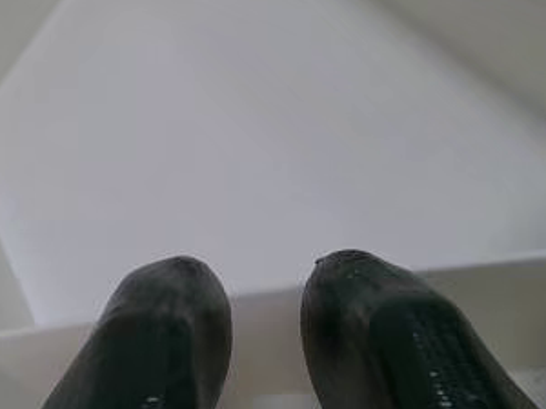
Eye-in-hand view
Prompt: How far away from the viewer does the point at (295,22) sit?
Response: 18.2 centimeters

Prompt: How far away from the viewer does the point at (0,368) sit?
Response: 12.6 centimeters

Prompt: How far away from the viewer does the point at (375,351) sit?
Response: 7.1 centimeters

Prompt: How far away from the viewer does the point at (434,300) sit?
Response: 7.6 centimeters

